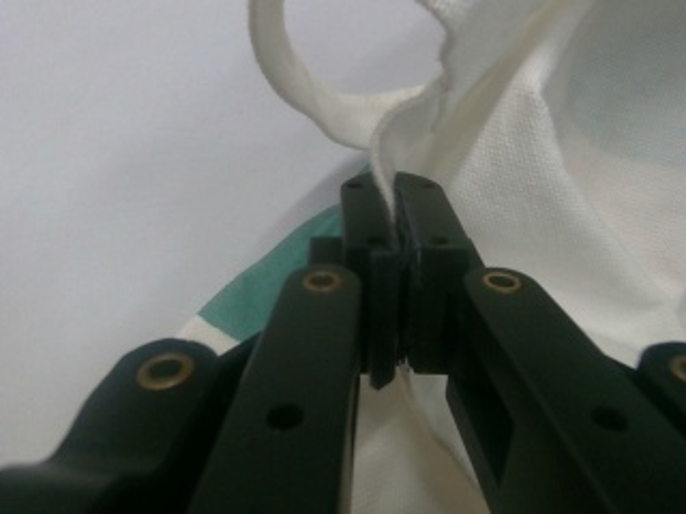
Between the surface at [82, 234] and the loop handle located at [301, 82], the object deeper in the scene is the surface at [82, 234].
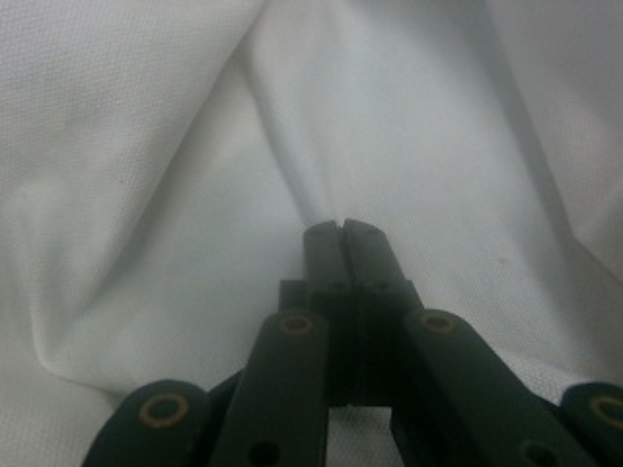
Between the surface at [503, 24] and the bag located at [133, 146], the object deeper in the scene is the surface at [503, 24].
